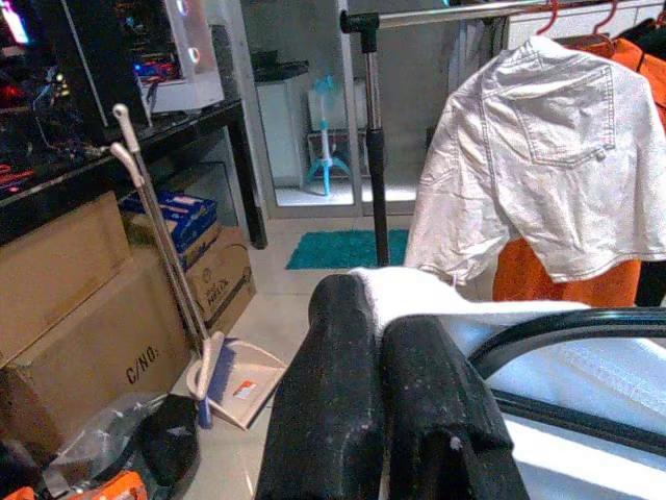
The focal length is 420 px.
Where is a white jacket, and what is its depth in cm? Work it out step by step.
Pixel: (546, 153)
Edge pixels: (535, 36), (535, 252)
Apparent span = 252 - 36 = 216 px
Real span ~ 39.6 cm
Distance from the camera = focal length * real span / apparent span = 420 * 39.6 / 216 = 77.0 cm
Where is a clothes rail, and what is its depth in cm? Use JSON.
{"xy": [368, 23], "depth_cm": 62.5}
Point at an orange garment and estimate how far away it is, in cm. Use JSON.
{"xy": [521, 278], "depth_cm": 100.9}
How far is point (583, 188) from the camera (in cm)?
76.4
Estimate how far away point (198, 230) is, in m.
1.261
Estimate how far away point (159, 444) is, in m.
0.912
